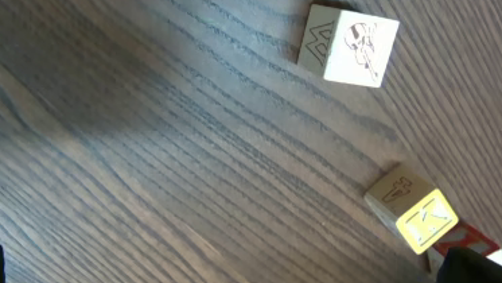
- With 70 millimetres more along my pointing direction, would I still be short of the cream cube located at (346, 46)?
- Yes.
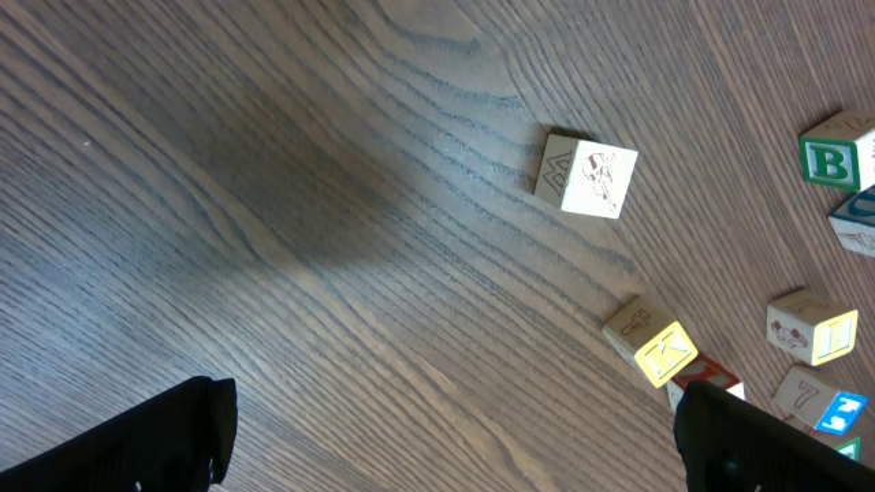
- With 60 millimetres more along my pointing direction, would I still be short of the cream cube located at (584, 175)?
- Yes.
